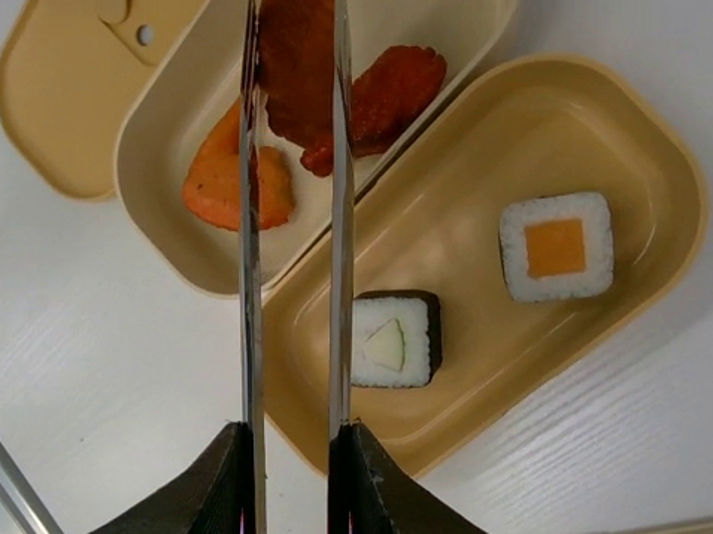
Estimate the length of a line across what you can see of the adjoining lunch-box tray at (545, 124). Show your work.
Actual span ≈ 10.2 cm
Edges: (414, 143), (577, 357)
Span in pixels = √((577 − 414)² + (357 − 143)²) = 269 px
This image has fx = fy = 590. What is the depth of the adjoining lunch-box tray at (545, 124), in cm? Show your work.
Distance = focal length × actual span ÷ span in pixels = 590 × 10.2 ÷ 269 = 22.4 cm
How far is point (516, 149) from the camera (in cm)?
24.3
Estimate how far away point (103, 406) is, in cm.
35.0
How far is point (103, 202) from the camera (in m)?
0.32
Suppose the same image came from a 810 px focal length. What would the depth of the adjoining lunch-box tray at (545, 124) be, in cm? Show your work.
Distance = focal length × actual span ÷ span in pixels = 810 × 10.2 ÷ 269 = 30.7 cm
